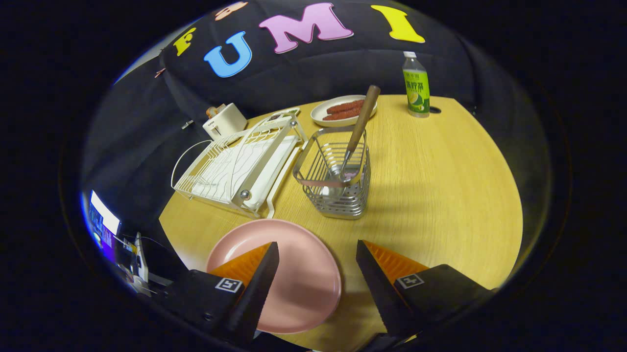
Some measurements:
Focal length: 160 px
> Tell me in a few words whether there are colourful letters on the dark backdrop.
Yes, there are.
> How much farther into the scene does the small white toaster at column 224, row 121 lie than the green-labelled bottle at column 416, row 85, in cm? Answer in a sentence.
The distance from the camera to the small white toaster at column 224, row 121 exceeds that to the green-labelled bottle at column 416, row 85 by 27.8 centimeters.
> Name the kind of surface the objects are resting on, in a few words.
A light wooden table
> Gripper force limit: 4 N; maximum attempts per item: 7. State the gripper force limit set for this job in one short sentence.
The gripper force limit is 4 N.
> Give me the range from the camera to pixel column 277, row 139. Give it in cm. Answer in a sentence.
Seen from the camera, pixel column 277, row 139 lies at a depth of 28.3 centimeters.
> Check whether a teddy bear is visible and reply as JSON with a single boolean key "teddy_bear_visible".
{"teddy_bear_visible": false}
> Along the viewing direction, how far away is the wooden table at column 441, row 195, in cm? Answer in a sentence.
Seen from the camera, the wooden table at column 441, row 195 lies at a depth of 18.2 centimeters.
